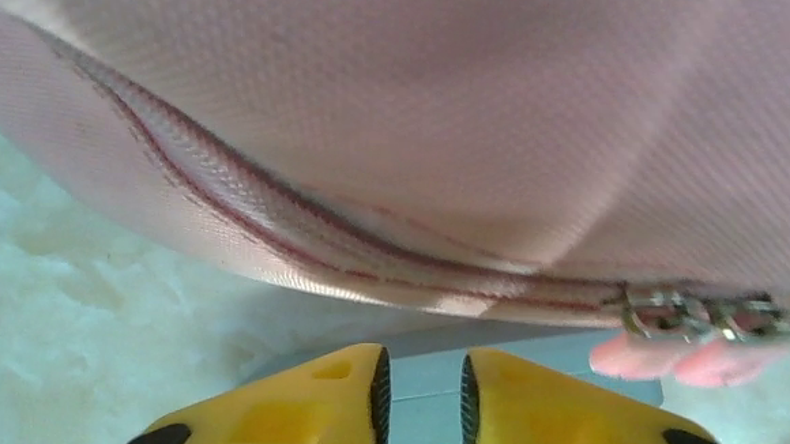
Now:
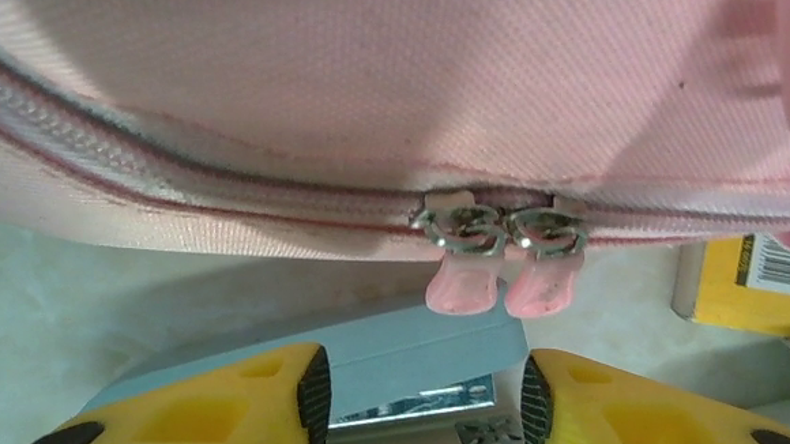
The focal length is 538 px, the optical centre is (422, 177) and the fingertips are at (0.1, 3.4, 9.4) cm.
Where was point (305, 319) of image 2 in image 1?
[421, 336]
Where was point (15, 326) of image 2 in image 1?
[158, 316]
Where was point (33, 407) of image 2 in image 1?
[169, 392]
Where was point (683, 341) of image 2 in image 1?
out of view
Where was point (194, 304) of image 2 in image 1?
[316, 310]
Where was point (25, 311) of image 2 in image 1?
[166, 303]
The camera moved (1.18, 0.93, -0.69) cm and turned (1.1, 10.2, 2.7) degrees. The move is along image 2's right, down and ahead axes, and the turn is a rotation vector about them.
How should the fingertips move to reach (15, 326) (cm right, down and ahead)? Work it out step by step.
In image 1: (158, 316)
Lens distortion: small
Corrected for the turn = (158, 316) rotated by (-1.1, -10.2, -2.7) degrees = (33, 360)
Parallax in y = 360 − 326 = 34 px
Pixels from centre = 360 − 177 = 183 px
Depth = (focal length × move down − pixels from centre × move ahead) ÷ parallax = (538 × 0.93 − 183 × (-0.69)) ÷ 34 = (500.34 − (-126.27)) ÷ 34 = 626.61 ÷ 34 = 18.4 cm
Right of the camera ≈ -14.1 cm
Down from the camera ≈ 5.2 cm
From the fingertips = (right, down, depth) − fingertips = (-14.1, 5.2, 18.4) − (0.1, 3.4, 9.4) = (-14.2, 1.8, 9.0) cm
Between the fingers? no
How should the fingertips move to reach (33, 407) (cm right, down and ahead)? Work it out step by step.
In image 1: (169, 392)
Lens distortion: small
Corrected for the turn = (169, 392) rotated by (-1.1, -10.2, -2.7) degrees = (49, 444)
Parallax in y = 444 − 407 = 37 px
Pixels from centre = 444 − 177 = 267 px
Depth = (focal length × move down − pixels from centre × move ahead) ÷ parallax = (538 × 0.93 − 267 × (-0.69)) ÷ 37 = (500.34 − (-184.23)) ÷ 37 = 684.57 ÷ 37 = 18.5 cm
Right of the camera ≈ -13.6 cm
Down from the camera ≈ 8.0 cm
From the fingertips = (right, down, depth) − fingertips = (-13.6, 8.0, 18.5) − (0.1, 3.4, 9.4) = (-13.7, 4.6, 9.1) cm
Between the fingers? no
